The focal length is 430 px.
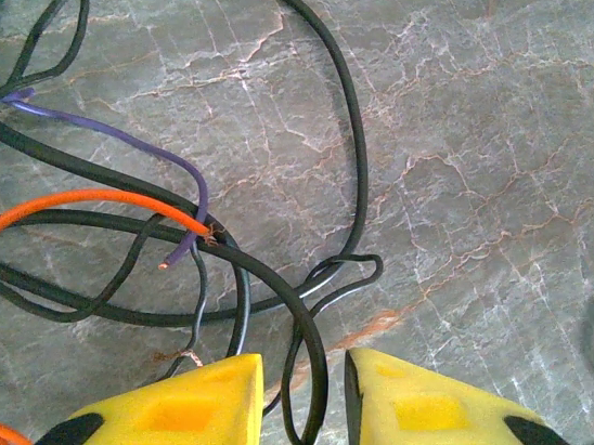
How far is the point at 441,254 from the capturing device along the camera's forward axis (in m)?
0.138

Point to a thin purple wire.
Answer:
[123,135]

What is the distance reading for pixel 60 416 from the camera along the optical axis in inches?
4.02

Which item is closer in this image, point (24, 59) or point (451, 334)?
point (24, 59)

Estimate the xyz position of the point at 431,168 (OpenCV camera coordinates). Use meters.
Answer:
(0.044, -0.018, 0.138)

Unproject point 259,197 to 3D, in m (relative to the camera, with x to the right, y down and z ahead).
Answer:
(-0.010, -0.007, 0.119)

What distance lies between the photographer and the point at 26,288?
0.099 metres

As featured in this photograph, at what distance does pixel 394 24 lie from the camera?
134mm

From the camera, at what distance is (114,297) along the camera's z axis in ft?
0.349

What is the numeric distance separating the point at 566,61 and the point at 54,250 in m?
0.183

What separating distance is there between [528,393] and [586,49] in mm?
132

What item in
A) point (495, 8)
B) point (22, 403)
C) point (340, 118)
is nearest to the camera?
point (22, 403)

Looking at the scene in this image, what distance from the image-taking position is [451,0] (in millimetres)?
142

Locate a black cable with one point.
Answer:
[357,149]

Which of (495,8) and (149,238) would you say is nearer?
(149,238)

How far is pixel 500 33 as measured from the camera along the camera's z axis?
14.8cm

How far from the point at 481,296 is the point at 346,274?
0.051m

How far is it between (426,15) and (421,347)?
0.108 m

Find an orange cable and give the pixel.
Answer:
[65, 200]

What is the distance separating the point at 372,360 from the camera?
0.084 meters
